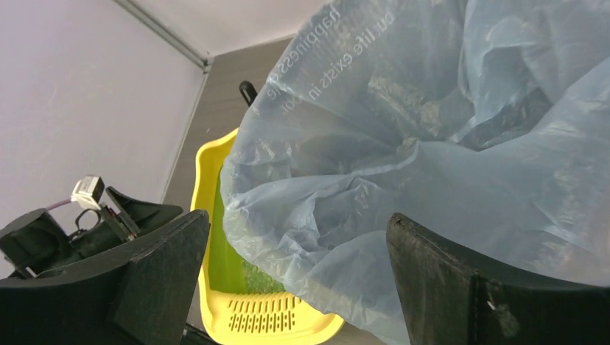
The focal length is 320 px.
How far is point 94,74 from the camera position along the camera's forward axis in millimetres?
787

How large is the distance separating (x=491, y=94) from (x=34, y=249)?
0.569 metres

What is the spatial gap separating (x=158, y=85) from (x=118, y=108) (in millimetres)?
137

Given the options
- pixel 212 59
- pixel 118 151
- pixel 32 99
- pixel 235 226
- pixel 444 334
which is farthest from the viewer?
pixel 212 59

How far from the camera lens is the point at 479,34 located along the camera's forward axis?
221mm

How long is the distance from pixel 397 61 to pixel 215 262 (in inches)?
17.85

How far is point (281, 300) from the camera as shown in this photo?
0.454m

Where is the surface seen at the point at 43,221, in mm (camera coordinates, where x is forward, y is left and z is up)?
(429, 361, -67)

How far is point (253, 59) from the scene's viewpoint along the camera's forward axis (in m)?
0.856

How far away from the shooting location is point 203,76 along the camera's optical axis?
0.985 metres

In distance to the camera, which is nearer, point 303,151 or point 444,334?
point 444,334

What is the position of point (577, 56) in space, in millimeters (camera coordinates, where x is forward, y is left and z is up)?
(179, -152, 65)

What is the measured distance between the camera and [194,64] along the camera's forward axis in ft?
3.351

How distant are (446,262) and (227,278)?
543mm

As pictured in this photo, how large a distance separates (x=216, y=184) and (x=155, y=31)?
590mm

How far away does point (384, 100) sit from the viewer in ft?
1.006

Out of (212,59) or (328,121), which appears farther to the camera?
(212,59)

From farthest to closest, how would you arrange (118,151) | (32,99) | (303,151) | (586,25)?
(118,151), (32,99), (303,151), (586,25)

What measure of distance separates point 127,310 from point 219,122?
2.605 ft

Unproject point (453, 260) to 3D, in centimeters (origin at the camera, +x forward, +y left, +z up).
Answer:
(8.6, -4.0, -2.4)

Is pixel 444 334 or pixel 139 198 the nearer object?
pixel 444 334

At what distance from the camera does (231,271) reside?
590 millimetres

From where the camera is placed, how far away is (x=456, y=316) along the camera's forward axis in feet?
0.267
